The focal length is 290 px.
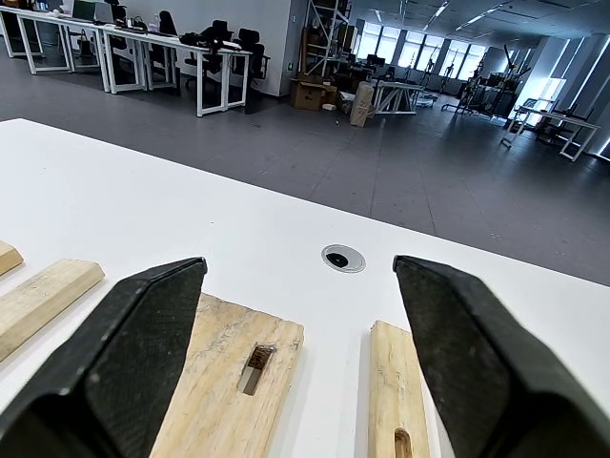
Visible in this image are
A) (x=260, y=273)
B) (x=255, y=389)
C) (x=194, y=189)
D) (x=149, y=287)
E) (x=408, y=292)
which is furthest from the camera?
(x=194, y=189)

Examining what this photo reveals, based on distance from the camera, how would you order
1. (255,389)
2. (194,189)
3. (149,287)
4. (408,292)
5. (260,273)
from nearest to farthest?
(149,287) < (408,292) < (255,389) < (260,273) < (194,189)

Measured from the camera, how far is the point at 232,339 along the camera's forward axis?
217 millimetres

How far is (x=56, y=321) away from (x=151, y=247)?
0.373 ft

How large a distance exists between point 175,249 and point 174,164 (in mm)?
247

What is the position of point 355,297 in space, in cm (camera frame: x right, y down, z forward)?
(5.9, 5.5, 31.6)

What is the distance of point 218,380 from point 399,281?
0.486 feet

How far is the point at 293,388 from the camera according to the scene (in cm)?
22.2

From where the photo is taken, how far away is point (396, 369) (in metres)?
0.225

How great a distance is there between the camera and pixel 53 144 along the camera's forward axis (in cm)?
49.7

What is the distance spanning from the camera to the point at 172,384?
7.8cm

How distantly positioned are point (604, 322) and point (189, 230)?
1.753 feet

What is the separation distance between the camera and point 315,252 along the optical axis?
37.2 cm

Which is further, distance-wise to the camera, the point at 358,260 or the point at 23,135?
the point at 23,135

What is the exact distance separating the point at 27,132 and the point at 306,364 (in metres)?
0.654

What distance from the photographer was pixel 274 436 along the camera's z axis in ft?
0.635

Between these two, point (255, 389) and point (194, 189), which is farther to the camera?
point (194, 189)

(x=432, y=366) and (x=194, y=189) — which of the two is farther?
(x=194, y=189)

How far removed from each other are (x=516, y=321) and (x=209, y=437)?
0.170m

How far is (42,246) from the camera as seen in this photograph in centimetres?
29.8

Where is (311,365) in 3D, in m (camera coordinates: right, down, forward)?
(0.007, 0.098, 0.240)

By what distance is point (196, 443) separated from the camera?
16.1 centimetres

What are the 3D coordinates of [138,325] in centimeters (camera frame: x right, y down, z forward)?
(-3.6, 1.7, 6.4)
